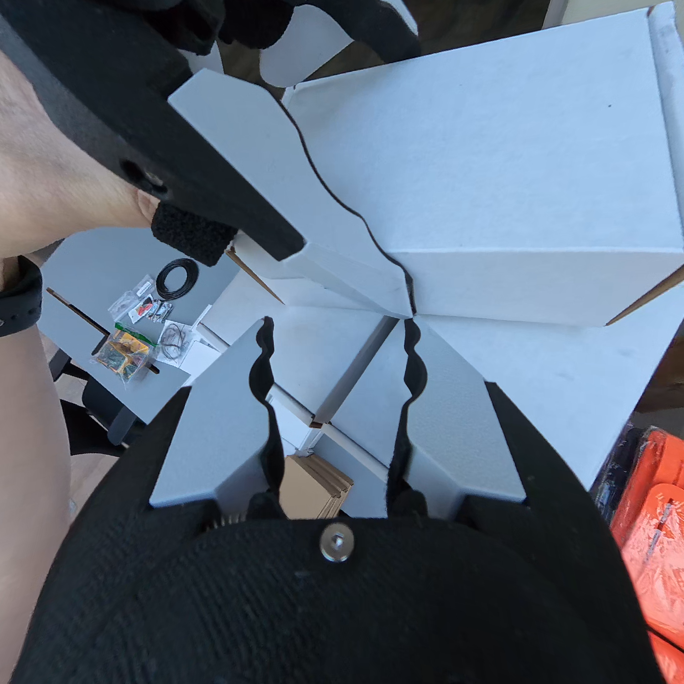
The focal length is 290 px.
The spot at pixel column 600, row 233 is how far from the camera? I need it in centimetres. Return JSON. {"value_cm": 8.3}
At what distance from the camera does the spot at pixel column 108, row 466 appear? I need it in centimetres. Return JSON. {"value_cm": 191.3}
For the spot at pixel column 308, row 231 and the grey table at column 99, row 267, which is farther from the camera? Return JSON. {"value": "grey table at column 99, row 267"}
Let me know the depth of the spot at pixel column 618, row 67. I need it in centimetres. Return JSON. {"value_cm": 9.8}
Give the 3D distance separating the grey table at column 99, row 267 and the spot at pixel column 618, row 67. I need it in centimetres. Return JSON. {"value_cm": 183.4}
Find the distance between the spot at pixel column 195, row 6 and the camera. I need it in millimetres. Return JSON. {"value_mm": 64}
